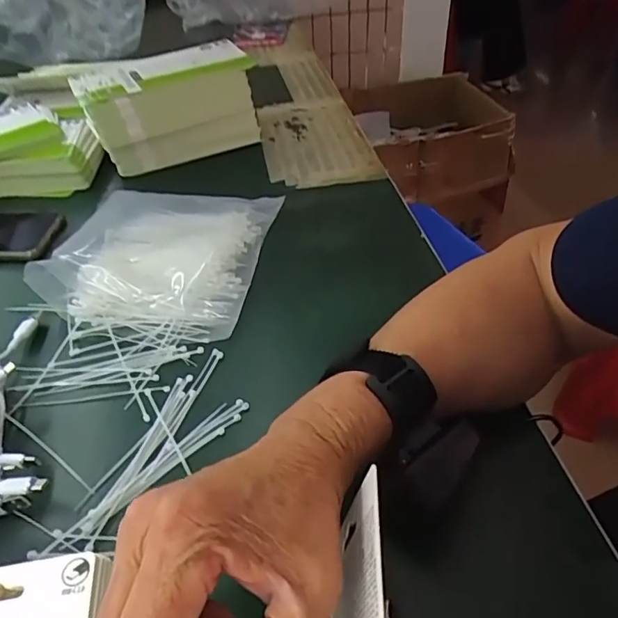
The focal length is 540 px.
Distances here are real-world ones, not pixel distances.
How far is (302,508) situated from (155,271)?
29.5 cm

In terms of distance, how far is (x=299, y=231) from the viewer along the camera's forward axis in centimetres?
52.9

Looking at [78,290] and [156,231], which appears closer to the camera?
[78,290]

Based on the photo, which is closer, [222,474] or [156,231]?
[222,474]

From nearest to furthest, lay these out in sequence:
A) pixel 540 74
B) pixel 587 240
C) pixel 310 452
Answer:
pixel 310 452 < pixel 587 240 < pixel 540 74

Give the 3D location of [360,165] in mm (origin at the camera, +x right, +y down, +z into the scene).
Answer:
(58, -161, 606)

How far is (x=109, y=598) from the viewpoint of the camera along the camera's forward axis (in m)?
0.205

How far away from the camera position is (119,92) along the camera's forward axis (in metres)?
0.549

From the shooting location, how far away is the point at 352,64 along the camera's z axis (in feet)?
4.076

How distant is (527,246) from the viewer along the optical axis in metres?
0.373

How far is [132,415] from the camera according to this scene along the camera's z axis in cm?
38.7

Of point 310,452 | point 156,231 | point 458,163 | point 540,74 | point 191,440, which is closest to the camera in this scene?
point 310,452

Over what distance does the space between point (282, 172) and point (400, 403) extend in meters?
0.385

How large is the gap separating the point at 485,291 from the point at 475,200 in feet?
3.457

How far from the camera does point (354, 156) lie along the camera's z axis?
62.6cm

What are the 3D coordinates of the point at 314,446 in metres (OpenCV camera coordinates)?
(0.003, 0.066, 0.257)

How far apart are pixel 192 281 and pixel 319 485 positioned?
259 mm

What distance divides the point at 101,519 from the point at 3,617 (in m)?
0.076

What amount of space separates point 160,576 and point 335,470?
0.306 feet

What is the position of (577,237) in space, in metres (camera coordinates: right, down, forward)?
(0.171, -0.045, 0.342)

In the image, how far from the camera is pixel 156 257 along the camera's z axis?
478 mm

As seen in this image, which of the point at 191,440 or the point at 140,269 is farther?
the point at 140,269

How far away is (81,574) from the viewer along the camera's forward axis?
26.9 cm
